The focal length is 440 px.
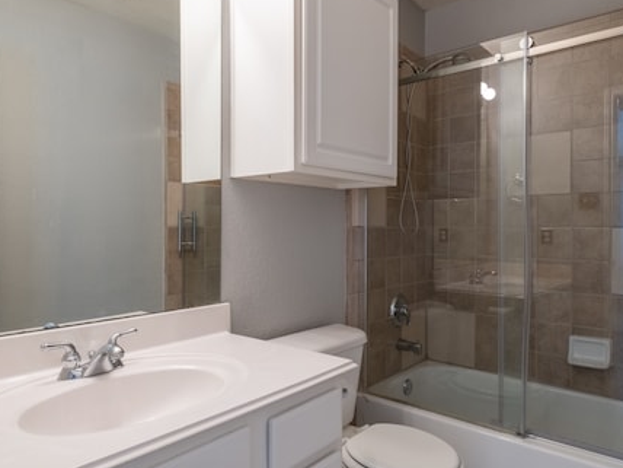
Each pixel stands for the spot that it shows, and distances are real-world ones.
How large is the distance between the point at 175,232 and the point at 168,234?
23 millimetres

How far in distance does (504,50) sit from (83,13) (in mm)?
1766

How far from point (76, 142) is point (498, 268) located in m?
1.88

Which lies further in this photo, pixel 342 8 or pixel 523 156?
pixel 523 156

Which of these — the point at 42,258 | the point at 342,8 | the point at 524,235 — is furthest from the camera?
the point at 524,235

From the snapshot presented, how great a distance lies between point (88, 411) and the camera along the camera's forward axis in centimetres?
97

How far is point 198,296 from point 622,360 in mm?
2023

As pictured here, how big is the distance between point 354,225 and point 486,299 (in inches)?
31.3

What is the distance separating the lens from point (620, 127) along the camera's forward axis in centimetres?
207

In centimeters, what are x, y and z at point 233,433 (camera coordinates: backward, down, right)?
(-80, 37, -14)

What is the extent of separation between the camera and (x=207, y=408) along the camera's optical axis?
2.62ft

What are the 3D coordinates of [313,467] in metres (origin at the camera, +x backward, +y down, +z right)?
(-0.99, 0.54, 0.01)

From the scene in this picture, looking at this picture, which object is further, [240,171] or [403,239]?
[403,239]

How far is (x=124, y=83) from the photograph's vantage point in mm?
1259

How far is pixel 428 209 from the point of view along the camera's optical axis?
240cm

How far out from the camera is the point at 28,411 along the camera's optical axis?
0.85 m

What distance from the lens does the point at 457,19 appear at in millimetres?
2572

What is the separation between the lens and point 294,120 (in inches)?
51.8

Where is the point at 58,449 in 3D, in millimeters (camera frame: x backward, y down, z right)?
(-648, 322, -377)

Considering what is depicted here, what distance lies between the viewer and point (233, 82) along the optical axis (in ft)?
4.85

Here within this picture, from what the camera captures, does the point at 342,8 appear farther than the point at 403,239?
No

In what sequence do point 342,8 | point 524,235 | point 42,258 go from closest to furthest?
1. point 42,258
2. point 342,8
3. point 524,235

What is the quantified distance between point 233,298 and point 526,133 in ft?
5.15
